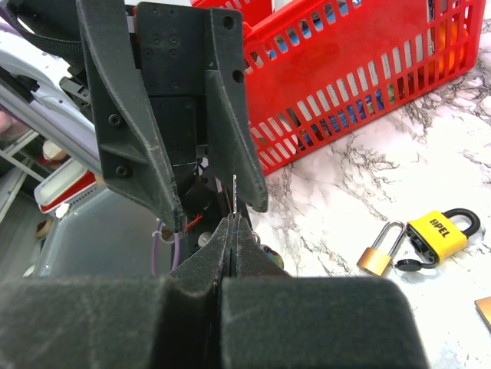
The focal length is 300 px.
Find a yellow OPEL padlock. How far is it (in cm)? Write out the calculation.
Position in the image: (435, 237)
Endpoints: (425, 215), (444, 259)
Size in the image = √((444 − 425)² + (259 − 215)²) = 48 px
Actual size ≈ 4.7 cm
Distance = focal length × actual size / size in the image = 300 × 4.7 / 48 = 29.4 cm
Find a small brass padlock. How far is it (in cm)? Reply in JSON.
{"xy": [374, 261], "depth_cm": 33.4}
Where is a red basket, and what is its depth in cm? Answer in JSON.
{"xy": [331, 64], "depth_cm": 38.8}
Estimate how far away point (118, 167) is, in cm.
17.5
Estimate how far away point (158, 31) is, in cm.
16.8
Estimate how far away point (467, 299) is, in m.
0.281
